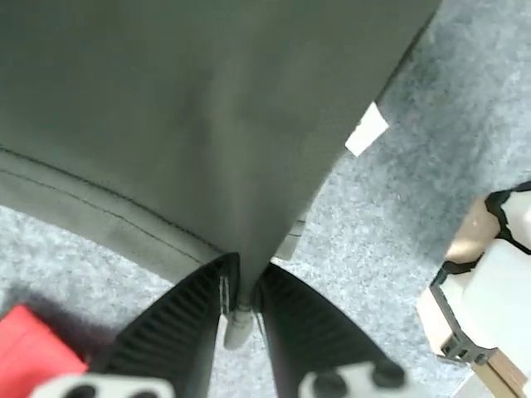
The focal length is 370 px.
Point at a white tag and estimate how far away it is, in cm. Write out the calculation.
Location: (373, 124)
Endpoints: (347, 148), (380, 114)
Apparent size = sqrt((380 - 347)^2 + (148 - 114)^2) = 47 px
True size ≈ 2.0 cm
Depth = focal length * true size / apparent size = 370 * 2.0 / 47 = 15.7 cm
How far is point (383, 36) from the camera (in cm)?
13.2
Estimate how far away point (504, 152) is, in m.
0.19
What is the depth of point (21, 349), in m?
0.17
